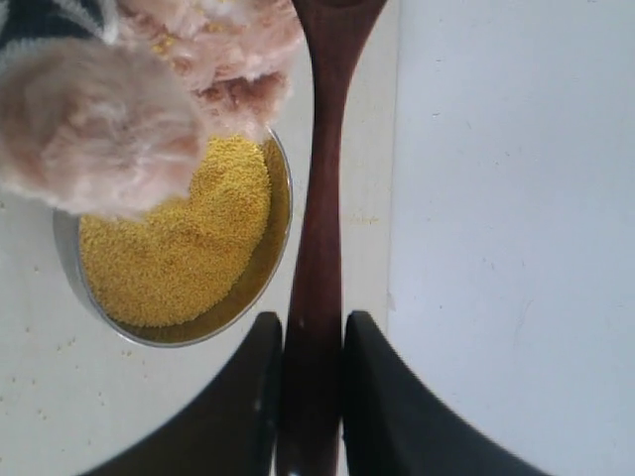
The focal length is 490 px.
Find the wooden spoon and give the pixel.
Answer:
[319, 198]

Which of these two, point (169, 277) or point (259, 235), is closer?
point (169, 277)

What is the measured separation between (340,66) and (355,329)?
0.200 ft

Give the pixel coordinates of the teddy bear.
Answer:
(129,109)

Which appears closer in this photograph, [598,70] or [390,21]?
[598,70]

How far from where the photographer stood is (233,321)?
302mm

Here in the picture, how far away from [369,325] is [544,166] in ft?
1.28

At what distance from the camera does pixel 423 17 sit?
491 millimetres

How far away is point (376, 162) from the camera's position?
0.52 metres

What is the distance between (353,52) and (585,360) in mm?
443

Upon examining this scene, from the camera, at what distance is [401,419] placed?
0.241ft

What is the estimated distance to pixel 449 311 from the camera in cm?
53.6

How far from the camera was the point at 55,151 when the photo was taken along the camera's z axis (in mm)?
107

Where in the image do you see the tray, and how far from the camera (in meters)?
(506,248), 0.480 meters

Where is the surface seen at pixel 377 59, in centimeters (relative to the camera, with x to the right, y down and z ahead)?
(6.3, -15.8, 49.4)

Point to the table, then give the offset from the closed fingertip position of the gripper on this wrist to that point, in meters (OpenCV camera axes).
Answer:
[40,407], offset (-0.157, 0.077, 0.162)

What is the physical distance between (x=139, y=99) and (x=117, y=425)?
280 mm

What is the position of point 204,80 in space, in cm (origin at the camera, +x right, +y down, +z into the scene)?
(-4.3, -5.4, 19.3)

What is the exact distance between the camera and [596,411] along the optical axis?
1.481 feet

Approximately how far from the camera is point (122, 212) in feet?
0.40

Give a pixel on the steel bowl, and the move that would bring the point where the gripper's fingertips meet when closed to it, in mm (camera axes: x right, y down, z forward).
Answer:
(67, 253), offset (-112, -15, 104)

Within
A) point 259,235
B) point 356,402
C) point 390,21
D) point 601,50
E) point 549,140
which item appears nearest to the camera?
point 356,402
